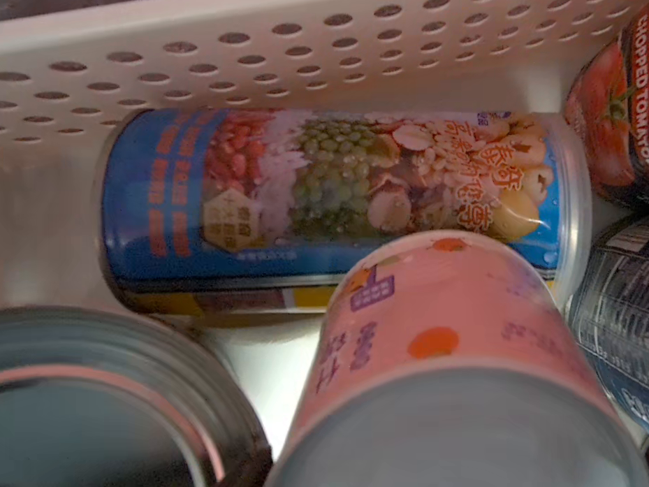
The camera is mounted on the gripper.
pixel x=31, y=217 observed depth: 226 millimeters.
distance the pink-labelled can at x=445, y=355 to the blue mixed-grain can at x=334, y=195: 73 millimeters.
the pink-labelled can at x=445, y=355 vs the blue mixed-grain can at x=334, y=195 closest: The pink-labelled can.
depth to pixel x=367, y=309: 107 millimeters.
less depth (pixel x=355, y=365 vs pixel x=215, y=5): Pixel x=355, y=365.
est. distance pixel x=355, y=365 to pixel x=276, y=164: 75 millimeters.
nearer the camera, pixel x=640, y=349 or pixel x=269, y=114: Pixel x=640, y=349.
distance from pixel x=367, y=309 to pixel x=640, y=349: 86 millimeters.
